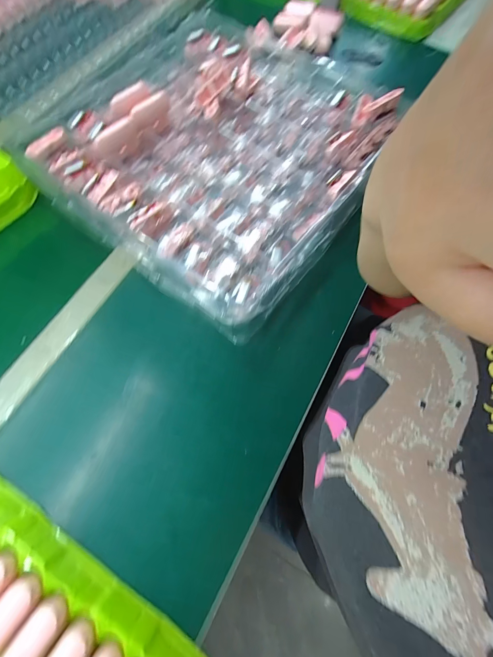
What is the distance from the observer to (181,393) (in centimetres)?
35.5

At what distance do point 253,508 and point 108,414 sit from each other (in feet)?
0.632

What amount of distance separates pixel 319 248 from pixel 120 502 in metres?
0.375

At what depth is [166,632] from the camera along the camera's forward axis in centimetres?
27.1

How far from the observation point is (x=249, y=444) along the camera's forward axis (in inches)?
13.27

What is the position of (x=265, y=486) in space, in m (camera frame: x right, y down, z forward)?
(0.021, 0.173, 0.324)

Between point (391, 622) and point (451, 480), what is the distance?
0.079m

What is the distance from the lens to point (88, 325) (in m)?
0.383

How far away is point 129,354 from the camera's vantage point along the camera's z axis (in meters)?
0.377

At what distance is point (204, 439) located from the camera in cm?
33.3

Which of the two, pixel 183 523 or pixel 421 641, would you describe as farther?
pixel 183 523

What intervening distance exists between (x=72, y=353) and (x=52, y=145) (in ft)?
1.006

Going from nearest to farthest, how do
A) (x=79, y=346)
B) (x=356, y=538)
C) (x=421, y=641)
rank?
1. (x=421, y=641)
2. (x=356, y=538)
3. (x=79, y=346)

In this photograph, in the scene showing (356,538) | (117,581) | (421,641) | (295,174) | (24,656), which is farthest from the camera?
(295,174)

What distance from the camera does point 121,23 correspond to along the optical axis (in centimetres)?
60.7

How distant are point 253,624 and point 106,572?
2.724 feet

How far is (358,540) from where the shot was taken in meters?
0.183

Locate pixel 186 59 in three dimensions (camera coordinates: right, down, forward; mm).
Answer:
(-104, -468, 515)

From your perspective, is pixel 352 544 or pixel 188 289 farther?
pixel 188 289

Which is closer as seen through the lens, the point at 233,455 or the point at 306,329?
the point at 233,455

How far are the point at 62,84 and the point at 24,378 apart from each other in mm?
518

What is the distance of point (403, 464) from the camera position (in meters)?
0.181

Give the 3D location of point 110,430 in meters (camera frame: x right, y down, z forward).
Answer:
(-0.153, 0.116, 0.334)
